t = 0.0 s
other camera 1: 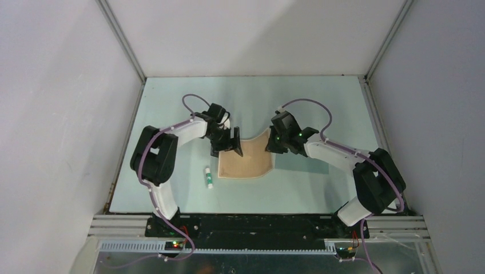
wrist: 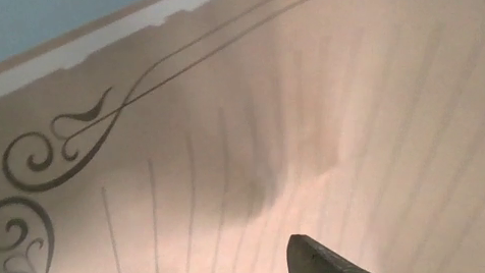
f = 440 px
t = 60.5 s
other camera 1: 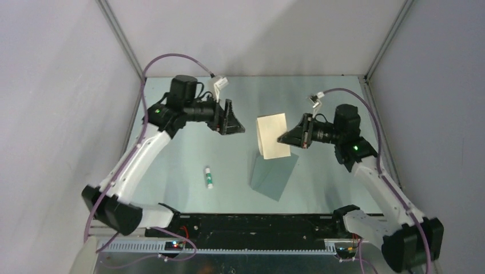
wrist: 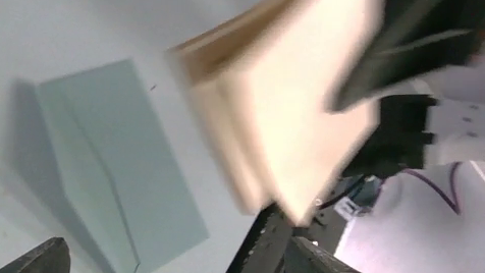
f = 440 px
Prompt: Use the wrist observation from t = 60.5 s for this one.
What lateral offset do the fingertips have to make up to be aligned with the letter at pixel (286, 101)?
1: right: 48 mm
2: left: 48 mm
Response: 1: right: 48 mm

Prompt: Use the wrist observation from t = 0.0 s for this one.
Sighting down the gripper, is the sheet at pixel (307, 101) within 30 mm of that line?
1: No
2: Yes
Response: 1: No

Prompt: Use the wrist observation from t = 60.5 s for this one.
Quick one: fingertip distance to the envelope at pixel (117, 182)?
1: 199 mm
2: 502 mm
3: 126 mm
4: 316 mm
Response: 4: 316 mm

